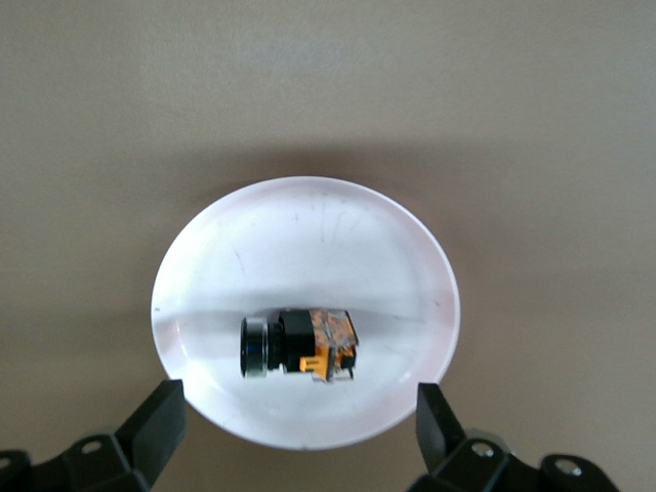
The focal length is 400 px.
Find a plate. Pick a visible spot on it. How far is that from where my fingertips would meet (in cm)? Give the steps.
Where the fingertips would meet: at (304, 392), depth ≈ 16.4 cm
Plate: at (299, 241), depth ≈ 24.0 cm
Ahead = object depth - fingertip depth = 24.0 - 16.4 = 7.6 cm
Right of the fingertips ≈ -0.8 cm
Down from the fingertips ≈ -6.4 cm
Distance = √(ahead² + right² + down²) = √(7.6² + (-0.8)² + (-6.4)²) = 10.0 cm
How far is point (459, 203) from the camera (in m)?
0.24
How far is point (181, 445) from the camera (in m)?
0.29
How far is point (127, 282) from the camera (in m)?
0.25
